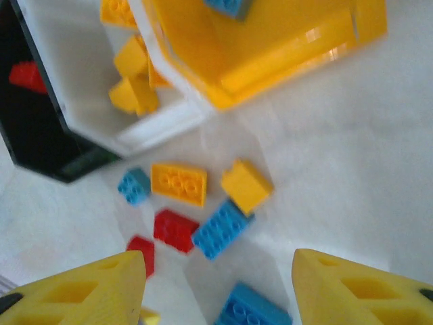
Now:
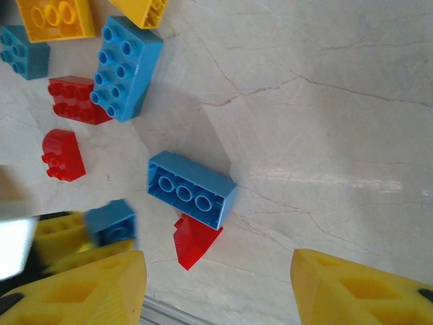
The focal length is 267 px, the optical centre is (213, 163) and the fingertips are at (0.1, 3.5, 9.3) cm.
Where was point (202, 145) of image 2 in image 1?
[269, 284]
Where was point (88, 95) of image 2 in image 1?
[188, 235]
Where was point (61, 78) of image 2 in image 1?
[165, 214]
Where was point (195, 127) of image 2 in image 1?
[266, 272]
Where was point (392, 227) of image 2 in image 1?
out of view
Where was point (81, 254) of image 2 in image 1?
out of view
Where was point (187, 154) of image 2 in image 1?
[255, 287]
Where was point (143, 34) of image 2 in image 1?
[247, 220]
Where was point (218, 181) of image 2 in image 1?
[280, 316]
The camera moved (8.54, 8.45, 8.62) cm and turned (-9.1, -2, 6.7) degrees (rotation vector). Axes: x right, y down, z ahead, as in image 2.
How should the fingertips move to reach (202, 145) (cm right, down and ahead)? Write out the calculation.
Same point in image 1: (269, 284)
Lens distortion: small
With the camera's turn undone = (269, 284) rotated by (9.1, 2, -6.7) degrees = (286, 229)
Parallax in x = 286 − 202 = 84 px
Pixels from centre = 286 − 213 = 73 px
Depth = (focal length × move right − pixels from centre × move ahead) / parallax = (267 × 8.54 − 73 × 8.62) / 84 = (2280.18 − 629.26) / 84 = 1650.92 / 84 = 19.7 cm
Right of the camera = (x − centre x) × depth / focal length = (202 − 213) × 19.7 / 267 = -0.8 cm
Down from the camera = (y − centre y) × depth / focal length = (145 − 163) × 19.7 / 267 = -1.3 cm
Offset = (right, down, depth) − fingertips = (-0.8, -1.3, 19.7) − (0.1, 3.5, 9.3) = (-0.9, -4.8, 10.4) cm
Between the fingers? no
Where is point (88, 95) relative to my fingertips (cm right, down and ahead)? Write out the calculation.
Same point in image 1: (188, 235)
Lens distortion: small
With the camera's turn undone = (188, 235) rotated by (9.1, 2, -6.7) degrees = (204, 193)
Parallax in x = 204 − 88 = 116 px
Pixels from centre = 204 − 213 = -9 px
Depth = (focal length × move right − pixels from centre × move ahead) / parallax = (267 × 8.54 − (-9) × 8.62) / 116 = (2280.18 − (-77.58)) / 116 = 2357.76 / 116 = 20.3 cm
Right of the camera = (x − centre x) × depth / focal length = (88 − 213) × 20.3 / 267 = -9.5 cm
Down from the camera = (y − centre y) × depth / focal length = (95 − 163) × 20.3 / 267 = -5.2 cm
Offset = (right, down, depth) − fingertips = (-9.5, -5.2, 20.3) − (0.1, 3.5, 9.3) = (-9.6, -8.7, 11.0) cm
Between the fingers? no
